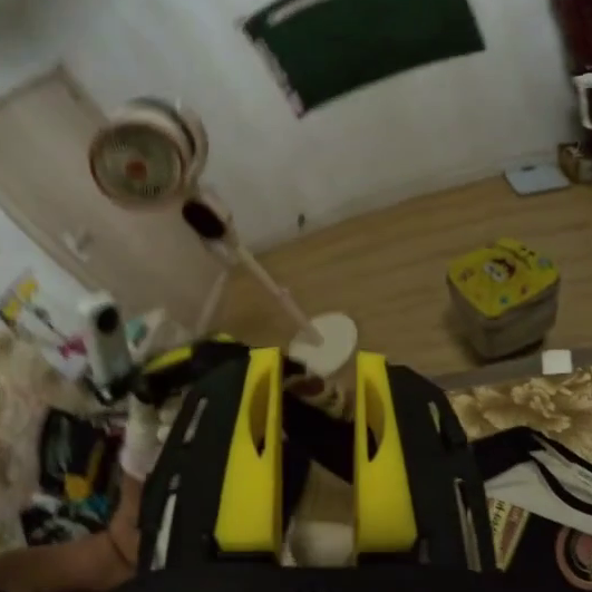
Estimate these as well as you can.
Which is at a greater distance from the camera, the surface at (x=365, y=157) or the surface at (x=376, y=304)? The surface at (x=365, y=157), it's more distant.
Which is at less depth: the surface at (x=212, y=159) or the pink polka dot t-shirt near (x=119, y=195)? I can't see the pink polka dot t-shirt here.
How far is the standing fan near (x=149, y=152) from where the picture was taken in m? About 0.83 m.
